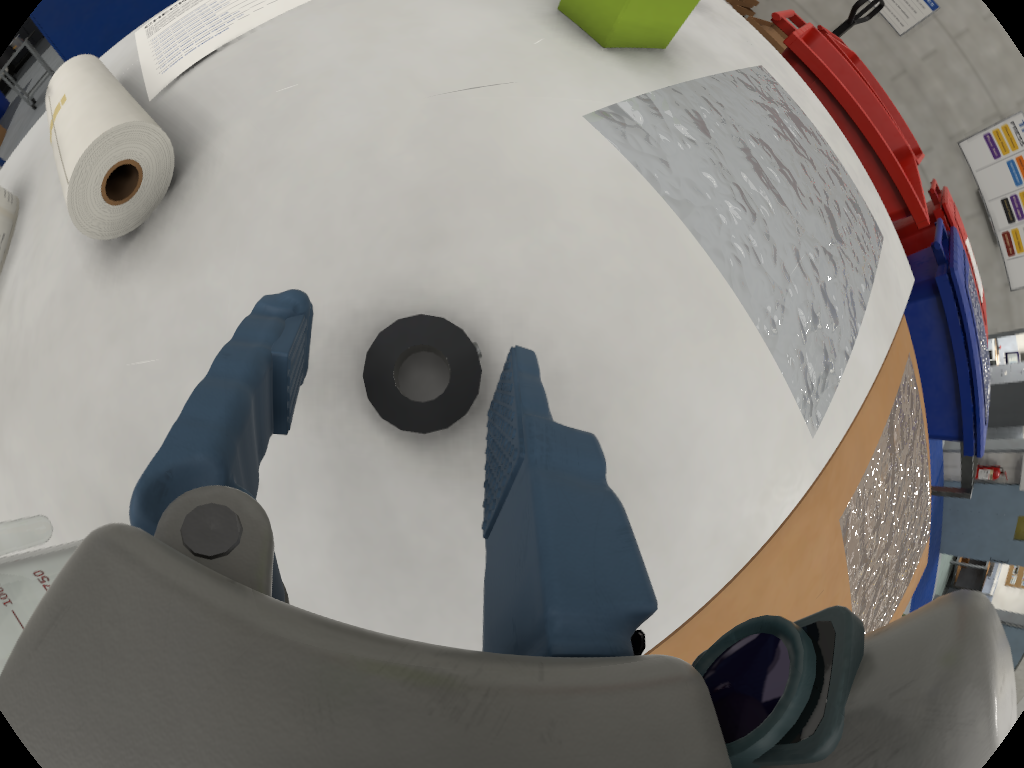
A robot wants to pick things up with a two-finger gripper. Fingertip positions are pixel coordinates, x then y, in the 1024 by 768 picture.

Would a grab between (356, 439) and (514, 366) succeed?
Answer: Yes

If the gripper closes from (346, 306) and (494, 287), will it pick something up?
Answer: No

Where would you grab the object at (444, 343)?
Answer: [[353, 411], [492, 342]]

